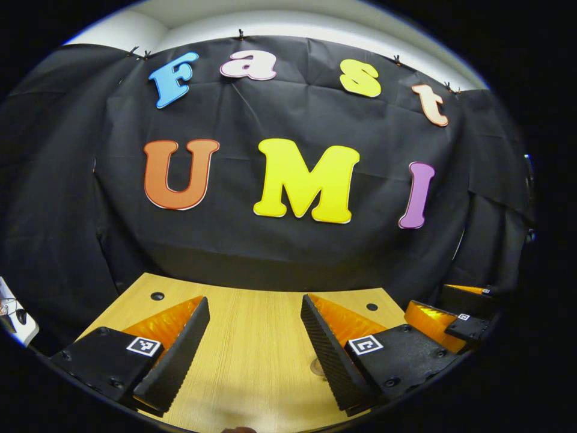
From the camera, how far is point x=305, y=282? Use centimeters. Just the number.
45.9
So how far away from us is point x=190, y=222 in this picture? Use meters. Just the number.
0.385
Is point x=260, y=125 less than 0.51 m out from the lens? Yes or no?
yes
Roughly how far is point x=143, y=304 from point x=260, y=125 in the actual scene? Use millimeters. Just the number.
543
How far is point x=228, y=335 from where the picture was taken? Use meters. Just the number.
0.310
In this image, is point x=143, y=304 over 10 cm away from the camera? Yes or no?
yes
